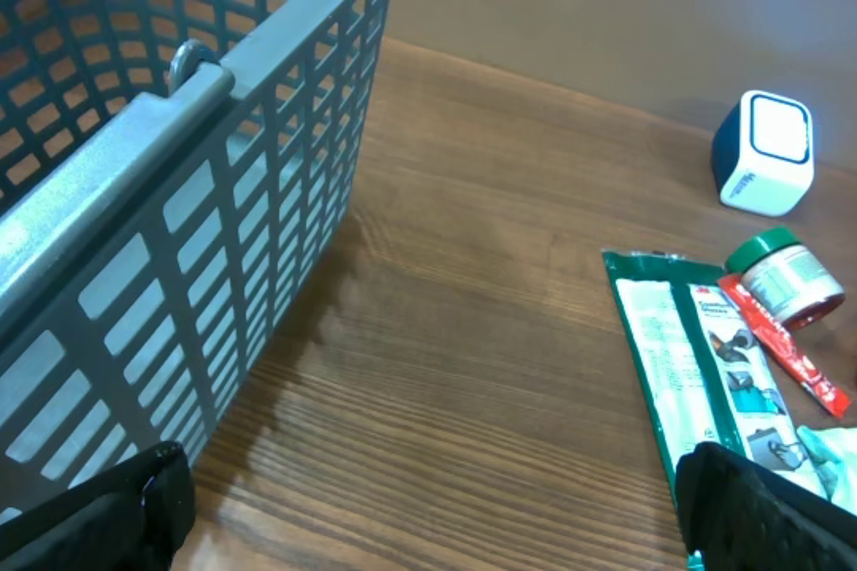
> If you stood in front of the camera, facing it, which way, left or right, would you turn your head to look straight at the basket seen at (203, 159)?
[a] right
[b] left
a
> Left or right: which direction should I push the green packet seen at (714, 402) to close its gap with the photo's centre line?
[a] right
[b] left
b
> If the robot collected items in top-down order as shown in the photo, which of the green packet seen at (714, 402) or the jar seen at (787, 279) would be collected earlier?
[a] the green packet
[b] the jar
b
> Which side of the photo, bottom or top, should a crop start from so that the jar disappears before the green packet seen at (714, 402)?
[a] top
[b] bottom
a
